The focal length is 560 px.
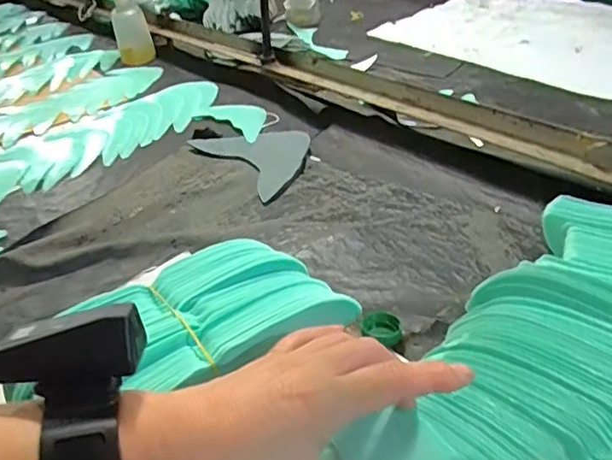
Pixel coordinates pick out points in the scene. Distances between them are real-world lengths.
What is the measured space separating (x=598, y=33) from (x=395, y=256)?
0.649 metres

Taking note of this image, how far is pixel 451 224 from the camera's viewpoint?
1.845 feet

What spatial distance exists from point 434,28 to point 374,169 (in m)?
0.473

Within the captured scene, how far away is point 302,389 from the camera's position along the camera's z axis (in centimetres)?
29.2

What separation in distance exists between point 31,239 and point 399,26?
2.477 ft

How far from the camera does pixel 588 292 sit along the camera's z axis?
0.401 meters

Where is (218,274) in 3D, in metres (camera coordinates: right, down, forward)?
(-0.069, 0.035, 0.435)

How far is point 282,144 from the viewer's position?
688 mm

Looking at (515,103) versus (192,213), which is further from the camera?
(515,103)

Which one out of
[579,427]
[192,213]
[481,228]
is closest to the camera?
[579,427]

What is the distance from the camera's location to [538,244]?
528mm

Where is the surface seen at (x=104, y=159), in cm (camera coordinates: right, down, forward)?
(-26.5, -9.3, 71.7)

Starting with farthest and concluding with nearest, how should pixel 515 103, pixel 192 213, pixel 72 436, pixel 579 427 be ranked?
1. pixel 515 103
2. pixel 192 213
3. pixel 579 427
4. pixel 72 436

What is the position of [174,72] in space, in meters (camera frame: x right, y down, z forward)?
(-0.226, -0.271, 0.944)

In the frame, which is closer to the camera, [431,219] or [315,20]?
[431,219]

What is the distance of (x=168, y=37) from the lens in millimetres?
989

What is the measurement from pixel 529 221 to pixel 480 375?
0.253 metres

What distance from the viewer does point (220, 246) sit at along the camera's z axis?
18.21 inches

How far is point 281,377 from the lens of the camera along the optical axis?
11.71 inches

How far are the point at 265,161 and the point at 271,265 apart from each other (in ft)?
0.809

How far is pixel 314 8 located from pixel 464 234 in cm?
68.9

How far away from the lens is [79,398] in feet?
0.885

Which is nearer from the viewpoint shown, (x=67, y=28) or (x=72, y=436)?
(x=72, y=436)
